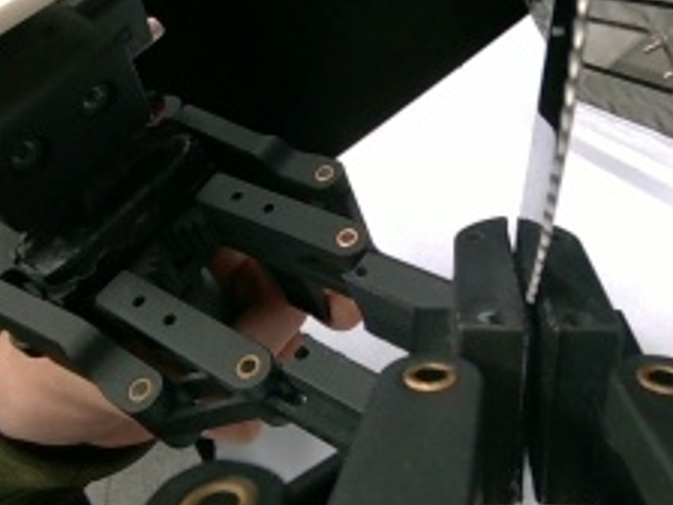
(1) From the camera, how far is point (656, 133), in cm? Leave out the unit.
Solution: 28.9
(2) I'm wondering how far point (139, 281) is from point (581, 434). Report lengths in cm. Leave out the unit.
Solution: 11.3
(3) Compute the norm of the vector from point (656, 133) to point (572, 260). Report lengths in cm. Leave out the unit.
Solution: 24.1
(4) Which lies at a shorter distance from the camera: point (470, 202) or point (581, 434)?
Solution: point (581, 434)
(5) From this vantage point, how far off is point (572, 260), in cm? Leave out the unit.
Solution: 8.8
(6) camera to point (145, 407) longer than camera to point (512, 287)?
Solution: Yes.
